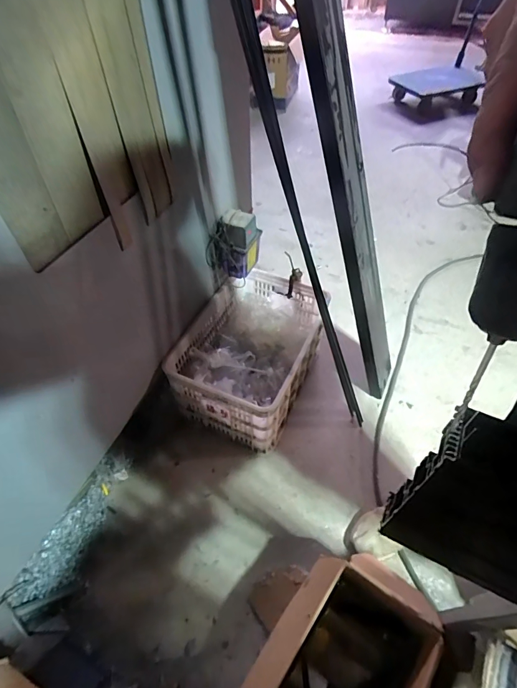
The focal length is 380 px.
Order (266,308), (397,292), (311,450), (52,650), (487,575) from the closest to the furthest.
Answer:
(487,575) → (52,650) → (311,450) → (266,308) → (397,292)

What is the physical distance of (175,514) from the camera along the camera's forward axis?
3.613ft

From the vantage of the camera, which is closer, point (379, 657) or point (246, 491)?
point (379, 657)

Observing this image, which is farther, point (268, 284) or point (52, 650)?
point (268, 284)

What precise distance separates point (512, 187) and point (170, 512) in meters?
1.165

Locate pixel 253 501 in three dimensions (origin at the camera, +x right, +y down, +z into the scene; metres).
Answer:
(-0.016, 0.468, 1.120)

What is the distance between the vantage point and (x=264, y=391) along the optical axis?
1.302 m

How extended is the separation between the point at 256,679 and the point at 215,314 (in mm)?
1007

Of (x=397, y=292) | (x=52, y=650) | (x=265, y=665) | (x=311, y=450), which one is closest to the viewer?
(x=265, y=665)

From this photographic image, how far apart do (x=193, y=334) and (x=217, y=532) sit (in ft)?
1.939

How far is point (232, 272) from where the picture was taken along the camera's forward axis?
4.184 ft

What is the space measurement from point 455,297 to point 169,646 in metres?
1.653

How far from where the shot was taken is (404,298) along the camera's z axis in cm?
169.4

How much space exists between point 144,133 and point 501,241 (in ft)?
2.551

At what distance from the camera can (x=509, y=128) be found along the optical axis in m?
0.153

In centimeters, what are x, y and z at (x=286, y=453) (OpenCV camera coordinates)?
(9.1, 35.9, 123.6)

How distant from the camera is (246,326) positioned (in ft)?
4.646

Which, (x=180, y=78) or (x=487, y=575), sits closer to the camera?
(x=487, y=575)

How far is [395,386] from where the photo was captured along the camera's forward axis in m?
1.385

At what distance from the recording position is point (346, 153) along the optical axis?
85.5cm

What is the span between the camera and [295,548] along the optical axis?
1036 mm

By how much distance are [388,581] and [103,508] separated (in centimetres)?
79.6

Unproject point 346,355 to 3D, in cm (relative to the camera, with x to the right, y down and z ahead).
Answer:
(35.0, 4.6, 150.2)
